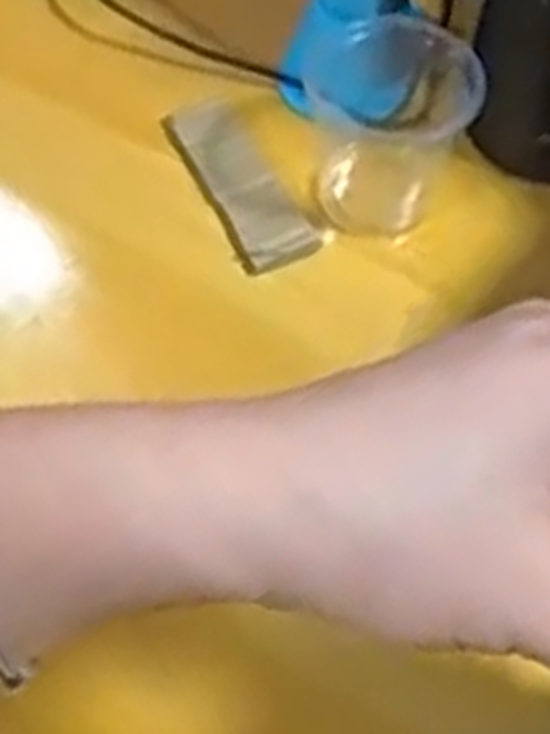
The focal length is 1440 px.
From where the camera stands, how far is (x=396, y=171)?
552 millimetres

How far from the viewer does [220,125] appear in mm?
580

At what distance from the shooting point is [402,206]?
0.557m

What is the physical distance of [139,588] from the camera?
11.08 inches

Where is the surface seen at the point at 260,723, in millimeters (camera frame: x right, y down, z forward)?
(-5, 103, 437)

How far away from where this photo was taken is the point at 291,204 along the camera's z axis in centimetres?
56.5

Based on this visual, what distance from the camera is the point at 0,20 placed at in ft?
2.032

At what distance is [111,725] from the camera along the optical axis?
1.437ft

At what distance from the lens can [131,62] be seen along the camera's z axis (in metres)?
0.612

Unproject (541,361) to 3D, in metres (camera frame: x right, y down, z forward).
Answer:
(0.051, -0.001, 0.280)

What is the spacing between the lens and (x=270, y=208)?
56.0 centimetres
